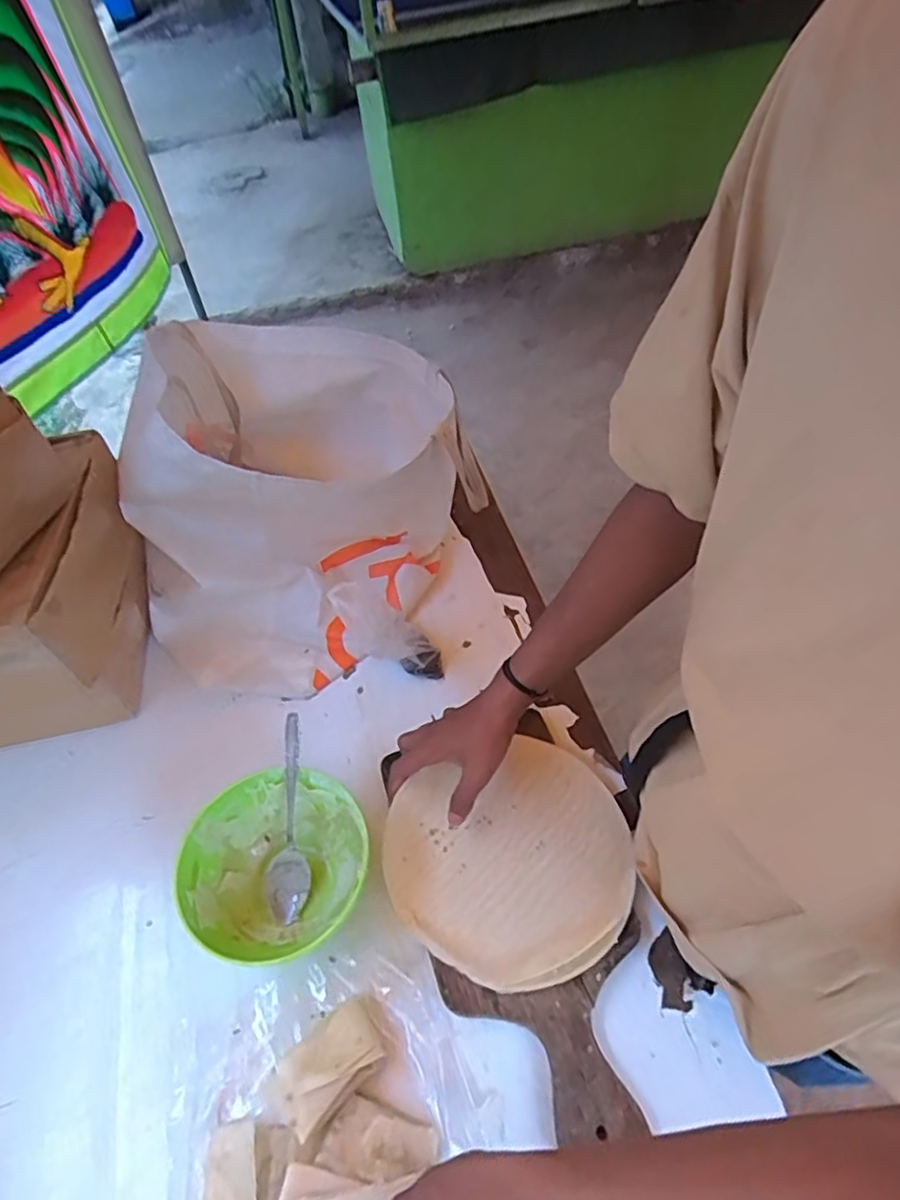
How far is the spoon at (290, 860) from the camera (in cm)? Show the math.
Edge pixels: (288, 713), (288, 926)
True size across the line of sight ≈ 18.4 cm
Size in the image = 926 − 713 = 213 px
Focal length ≈ 660 px
Depth = focal length × true size / size in the image = 660 × 18.4 / 213 = 57.0 cm
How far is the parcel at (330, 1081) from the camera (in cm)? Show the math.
Edge pixels: (377, 1011), (283, 1117)
True size across the line of sight ≈ 10.4 cm
Size in the image = √((377 − 283)² + (1117 − 1011)²) = 142 px
Depth = focal length × true size / size in the image = 660 × 10.4 / 142 = 48.3 cm
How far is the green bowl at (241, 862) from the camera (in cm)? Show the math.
Edge pixels: (273, 767), (273, 965)
True size across the line of sight ≈ 16.4 cm
Size in the image = 965 − 767 = 198 px
Depth = focal length × true size / size in the image = 660 × 16.4 / 198 = 54.7 cm
